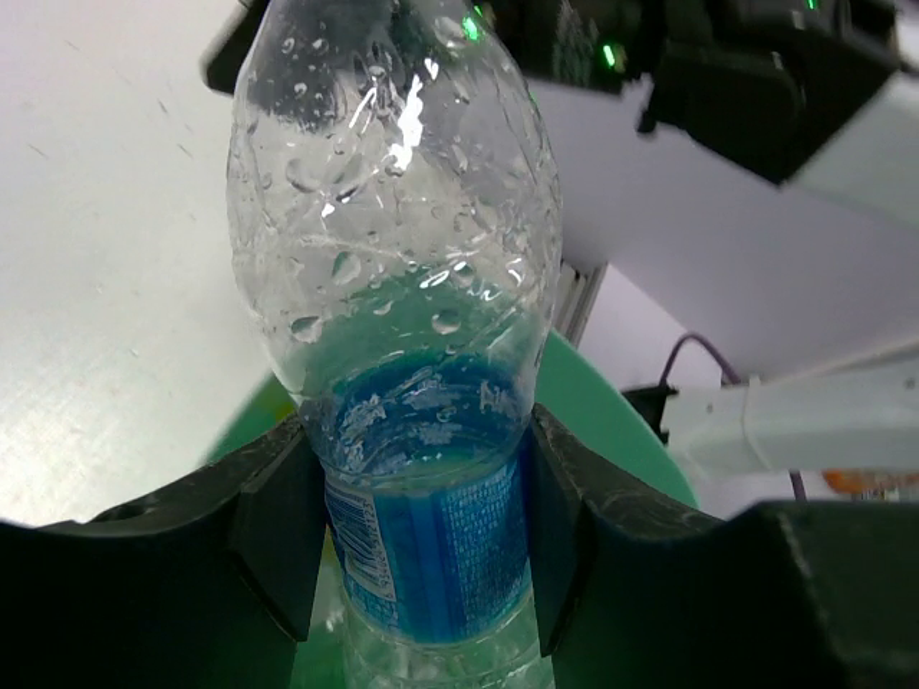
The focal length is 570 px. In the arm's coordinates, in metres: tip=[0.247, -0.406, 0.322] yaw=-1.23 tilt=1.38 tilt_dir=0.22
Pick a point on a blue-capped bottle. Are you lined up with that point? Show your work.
Blue-capped bottle: pixel (394, 193)
Going straight down, the gripper lands at: (428, 413)
Error right in the picture ~ -0.033 m
Error up in the picture ~ 0.028 m
Picture right, in the arm's axes = (cos(yaw), sin(yaw)) = (cos(-1.23), sin(-1.23)) = (0.334, -0.942)
Picture up, in the arm's axes = (-sin(yaw), cos(yaw)) = (0.942, 0.334)
Move = error right * picture right + error up * picture up = -0.033 * (0.334, -0.942) + 0.028 * (0.942, 0.334) = (0.015, 0.040) m
New position = tip + move = (0.247, -0.406) + (0.015, 0.040) = (0.262, -0.366) m
Distance to move = sqrt(0.015**2 + 0.040**2) = 0.043 m
Lined up (within 0.02 m)? 0.043 >= 0.02, so no
